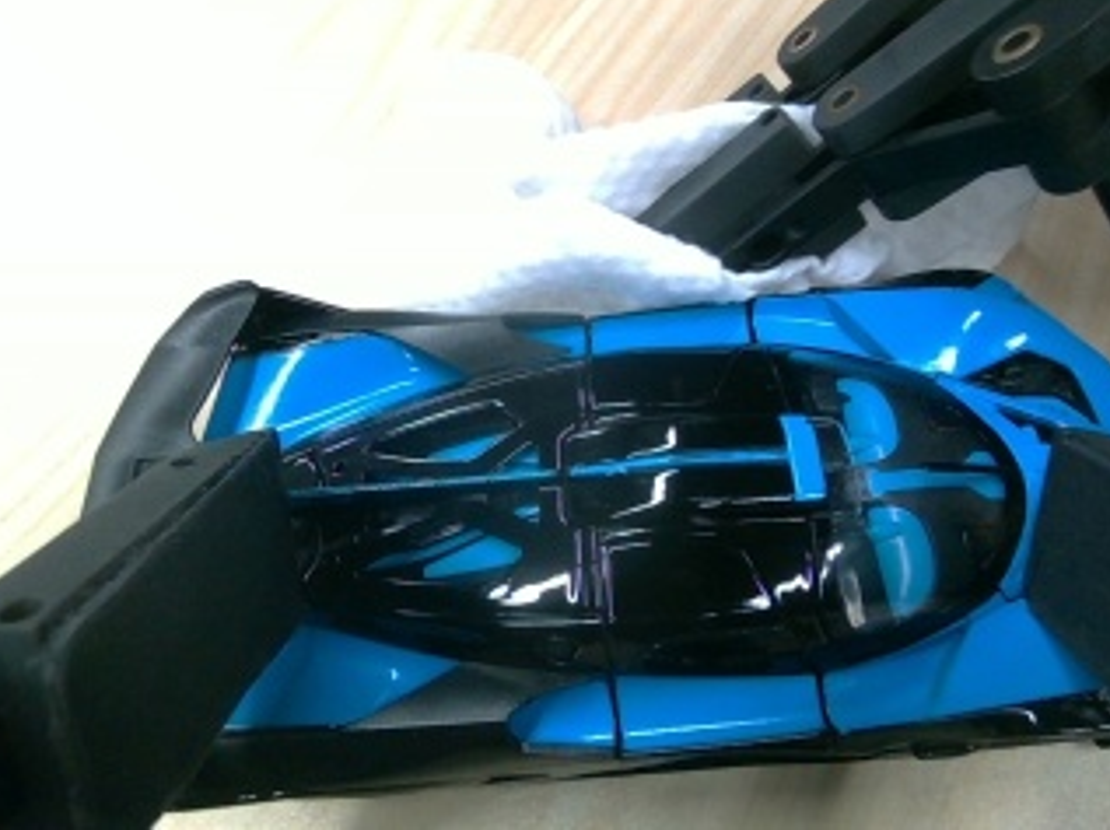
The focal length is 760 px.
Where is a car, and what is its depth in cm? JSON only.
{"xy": [663, 520], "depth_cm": 8.6}
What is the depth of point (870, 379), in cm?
9.2
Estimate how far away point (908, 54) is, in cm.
9.6
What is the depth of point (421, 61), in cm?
18.3
